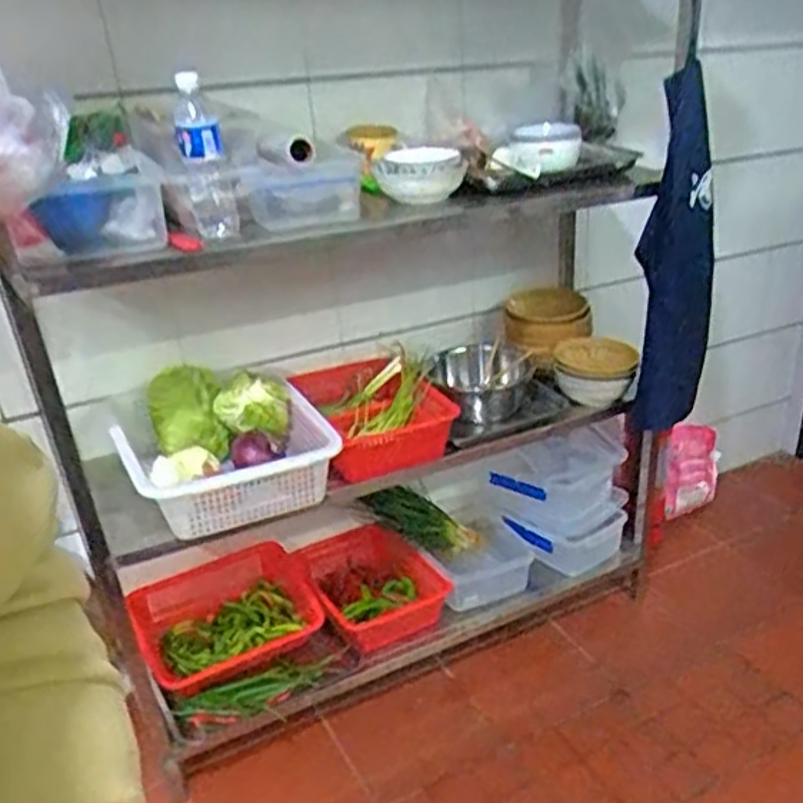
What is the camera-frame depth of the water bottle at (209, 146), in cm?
115.5
